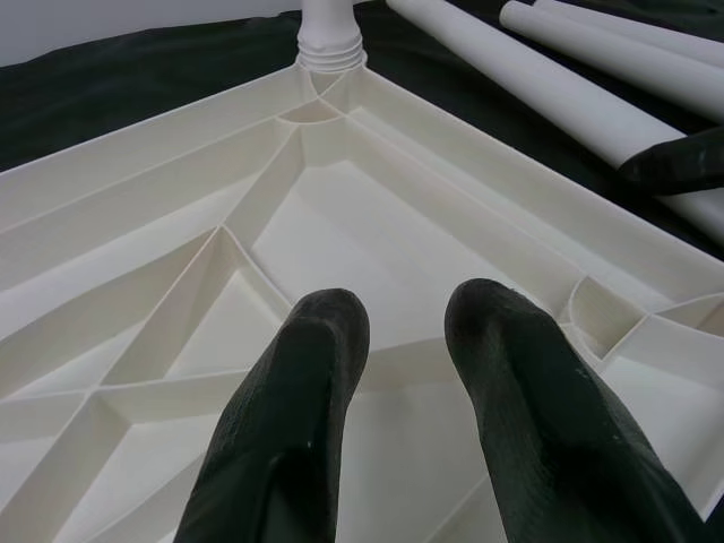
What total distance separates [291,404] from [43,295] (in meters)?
0.191

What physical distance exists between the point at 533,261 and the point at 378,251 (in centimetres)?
6.9

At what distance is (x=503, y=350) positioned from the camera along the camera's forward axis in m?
0.070

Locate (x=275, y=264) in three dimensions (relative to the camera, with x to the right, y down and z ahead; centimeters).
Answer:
(-4.1, -0.4, 21.0)

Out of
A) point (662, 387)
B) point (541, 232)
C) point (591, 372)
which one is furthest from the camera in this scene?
point (541, 232)

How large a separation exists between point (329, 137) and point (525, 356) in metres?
0.215

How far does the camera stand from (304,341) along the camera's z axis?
0.071 meters

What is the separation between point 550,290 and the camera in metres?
0.189

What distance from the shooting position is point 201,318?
0.189 meters

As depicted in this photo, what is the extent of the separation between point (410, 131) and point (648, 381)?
18.1 centimetres

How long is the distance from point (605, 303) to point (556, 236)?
5.5cm

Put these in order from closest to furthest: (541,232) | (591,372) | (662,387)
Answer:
1. (591,372)
2. (662,387)
3. (541,232)

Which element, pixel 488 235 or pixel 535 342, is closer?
pixel 535 342

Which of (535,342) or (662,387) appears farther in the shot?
(662,387)

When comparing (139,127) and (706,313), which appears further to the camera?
(139,127)

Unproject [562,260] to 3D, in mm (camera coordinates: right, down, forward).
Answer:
(80, -5, 184)

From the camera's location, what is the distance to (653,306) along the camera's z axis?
0.187 metres

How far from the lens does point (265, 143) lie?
257 millimetres

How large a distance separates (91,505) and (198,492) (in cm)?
11.7

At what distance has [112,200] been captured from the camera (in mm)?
218

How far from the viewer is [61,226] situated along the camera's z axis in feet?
0.682

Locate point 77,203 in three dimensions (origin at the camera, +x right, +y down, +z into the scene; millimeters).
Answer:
(-134, -33, 210)

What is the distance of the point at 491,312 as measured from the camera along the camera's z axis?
8.1 cm
